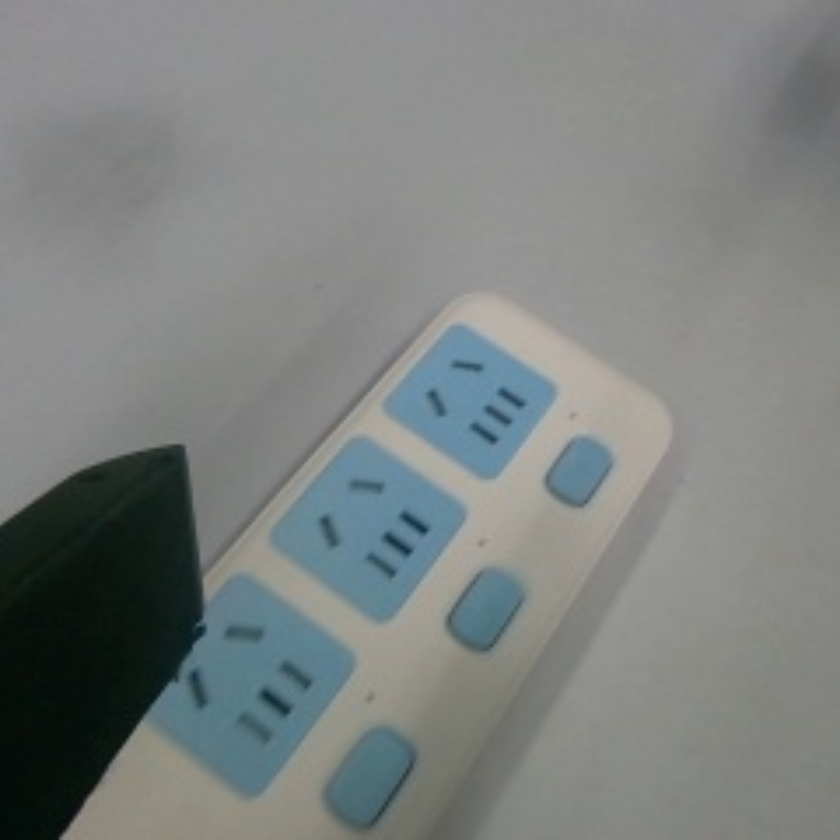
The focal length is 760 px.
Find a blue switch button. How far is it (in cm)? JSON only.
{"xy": [376, 768], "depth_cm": 15.2}
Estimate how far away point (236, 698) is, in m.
0.154
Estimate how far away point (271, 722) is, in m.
0.153
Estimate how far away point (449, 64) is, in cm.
28.8
